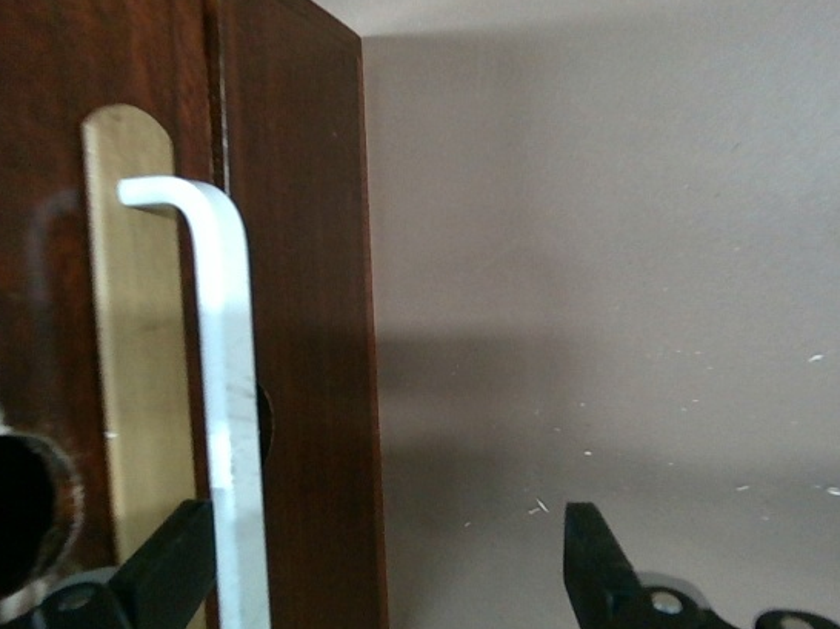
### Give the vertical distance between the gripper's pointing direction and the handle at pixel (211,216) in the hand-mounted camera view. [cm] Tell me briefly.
Just 8.6 centimeters up.

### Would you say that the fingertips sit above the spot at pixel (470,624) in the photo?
Yes.

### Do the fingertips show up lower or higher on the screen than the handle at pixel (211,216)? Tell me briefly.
The fingertips are lower in the photo.

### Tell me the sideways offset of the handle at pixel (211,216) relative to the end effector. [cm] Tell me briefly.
My estimate is 4.4 centimeters to the left.

